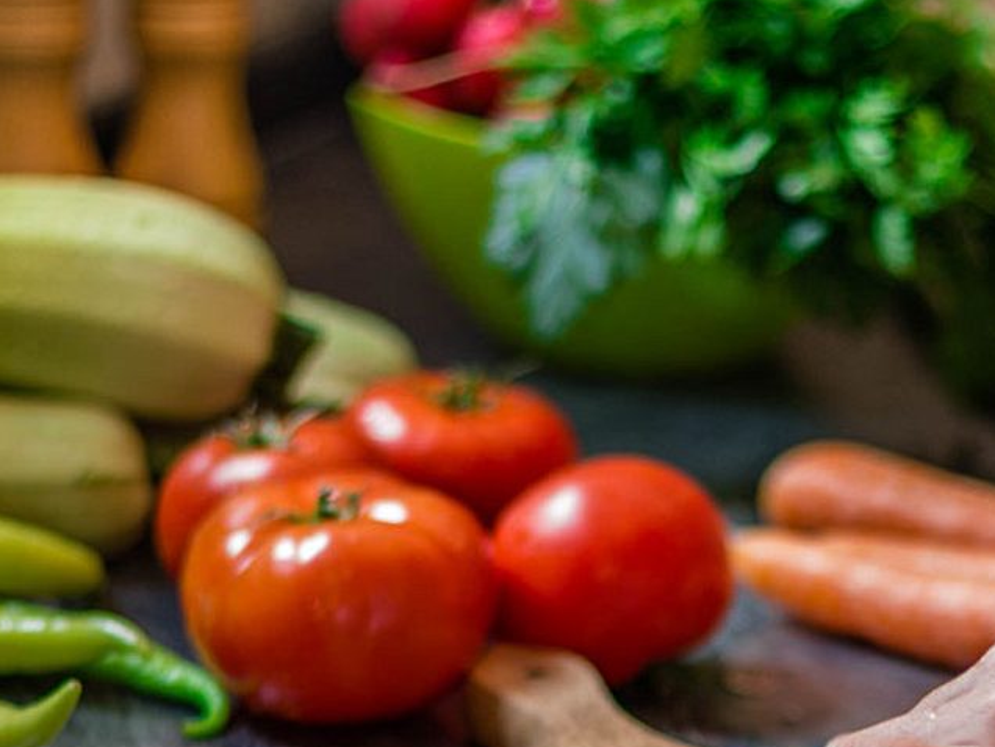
The fresh herb bunch seen at 900,174 appears at a camera distance of 119.4 centimetres.
Measured point to point, the carrot seen at 958,508 and the green plastic bowl seen at 614,323 are 17.1 centimetres apart.
Measured from the camera, the green plastic bowl seen at 614,323 is 130.2 centimetres away.
Seen from the camera, the carrot seen at 958,508 lies at a depth of 117.5 centimetres.
Point 839,90 lies at roughly 121.5 centimetres from the camera.
